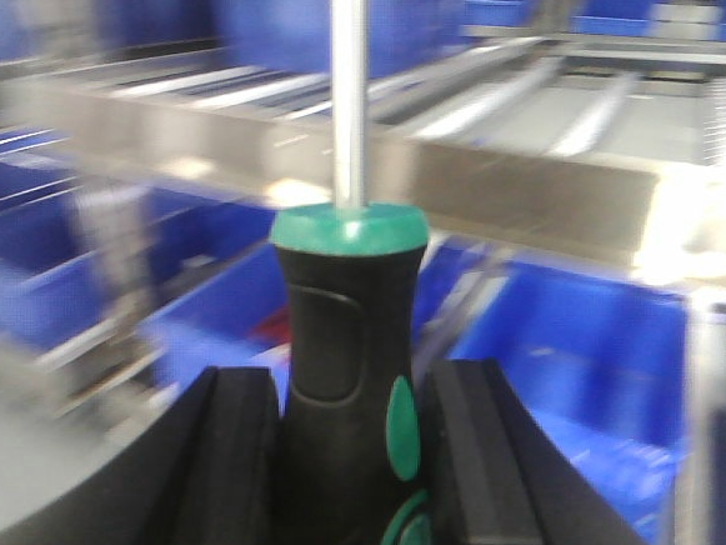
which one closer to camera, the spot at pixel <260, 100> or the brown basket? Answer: I don't see any brown basket in this image.
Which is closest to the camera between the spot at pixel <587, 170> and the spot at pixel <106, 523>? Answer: The spot at pixel <106, 523> sits closer.
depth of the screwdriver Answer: Depth: 101 millimetres.
